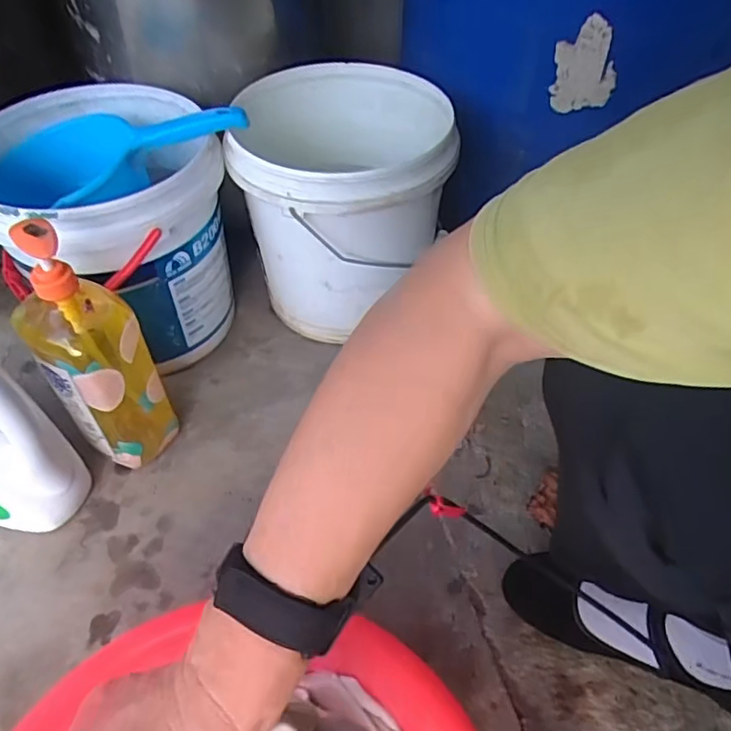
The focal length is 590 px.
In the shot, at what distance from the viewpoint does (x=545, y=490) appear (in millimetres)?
651

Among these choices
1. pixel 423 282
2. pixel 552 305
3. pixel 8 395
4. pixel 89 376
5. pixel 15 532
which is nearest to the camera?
pixel 552 305

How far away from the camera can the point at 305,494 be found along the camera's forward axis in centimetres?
26.9

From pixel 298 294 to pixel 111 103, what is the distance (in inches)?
12.88

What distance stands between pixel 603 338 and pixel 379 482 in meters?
0.116

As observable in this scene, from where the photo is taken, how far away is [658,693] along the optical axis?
538mm

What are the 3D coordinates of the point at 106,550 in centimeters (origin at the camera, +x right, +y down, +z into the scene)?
(-27.0, 19.3, 61.8)

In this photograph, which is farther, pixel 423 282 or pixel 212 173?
pixel 212 173

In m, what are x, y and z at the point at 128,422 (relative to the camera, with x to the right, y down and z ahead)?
(-0.249, 0.060, 0.626)

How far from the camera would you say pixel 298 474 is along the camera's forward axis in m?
0.272

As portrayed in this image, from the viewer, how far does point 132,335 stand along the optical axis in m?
0.576

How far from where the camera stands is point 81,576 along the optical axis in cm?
60.0

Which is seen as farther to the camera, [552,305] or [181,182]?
[181,182]

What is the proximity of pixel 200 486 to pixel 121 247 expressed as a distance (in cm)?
27.0

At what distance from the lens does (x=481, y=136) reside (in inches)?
29.06

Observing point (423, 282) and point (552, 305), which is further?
point (423, 282)

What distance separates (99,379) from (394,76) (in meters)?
0.510

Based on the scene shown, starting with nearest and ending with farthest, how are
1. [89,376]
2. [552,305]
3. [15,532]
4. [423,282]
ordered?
[552,305]
[423,282]
[89,376]
[15,532]

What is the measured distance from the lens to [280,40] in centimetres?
77.2

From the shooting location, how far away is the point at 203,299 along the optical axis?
73.5 centimetres

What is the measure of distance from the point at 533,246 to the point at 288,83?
0.664m

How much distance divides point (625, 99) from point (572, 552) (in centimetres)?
66.2

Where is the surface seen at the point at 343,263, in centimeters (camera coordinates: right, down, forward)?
(-2.5, -11.6, 67.6)
